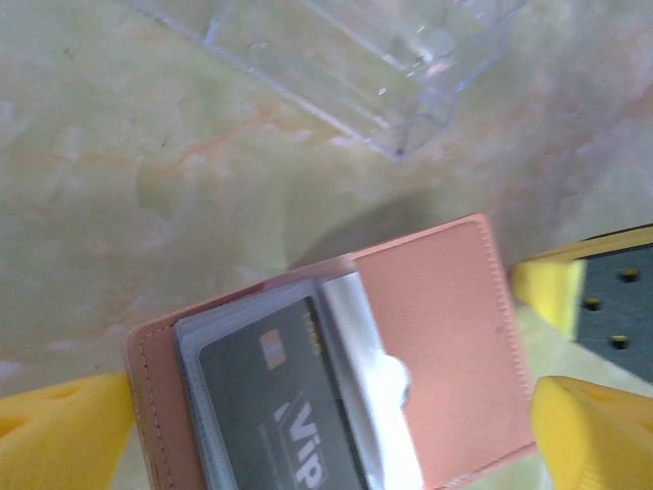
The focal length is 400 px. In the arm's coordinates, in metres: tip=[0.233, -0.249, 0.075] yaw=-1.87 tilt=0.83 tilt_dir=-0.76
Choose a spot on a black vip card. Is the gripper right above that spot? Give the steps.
Black vip card: pixel (272, 397)
Going straight down, the gripper lands at: (257, 354)
Offset right in the picture: about -0.009 m (as if seen from straight overhead; perspective puts the point's pixel right of the landing spot)
Offset up in the picture: about -0.009 m
Picture right, in the arm's axes = (cos(yaw), sin(yaw)) = (cos(-1.87), sin(-1.87)) = (-0.295, -0.956)
Picture up, in the arm's axes = (-sin(yaw), cos(yaw)) = (0.956, -0.295)
Move = offset right * picture right + offset up * picture up = -0.009 * (-0.295, -0.956) + (-0.009) * (0.956, -0.295) = (-0.006, 0.011) m
Target = tip + move = (0.233, -0.249) + (-0.006, 0.011) = (0.227, -0.238) m
Distance to move = sqrt((-0.006)^2 + 0.011^2) = 0.013 m
Lined up (within 0.02 m)? 0.013 < 0.02, so yes
